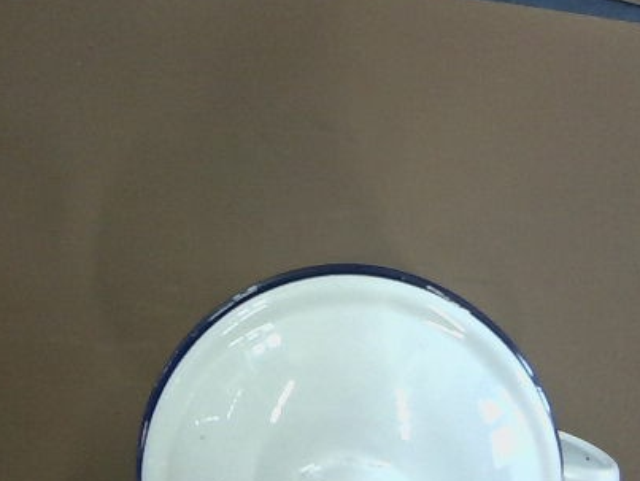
Guess how far the surface at [156, 64] is from the lens.
29.3 cm.
camera to the surface at [86, 410] distance pls
29.9 cm.
For this image, determine the depth of the surface at [616, 354].
29.1 cm.
Please report the distance between the lens and the surface at [73, 459].
29.9 cm.
In this picture, how far from the camera is the surface at [408, 157]?
29.1 cm.
Tell me the distance between the surface at [408, 157] and the surface at [73, 459].
18.1 cm.
distance from camera to the surface at [34, 3]?
29.4 cm.
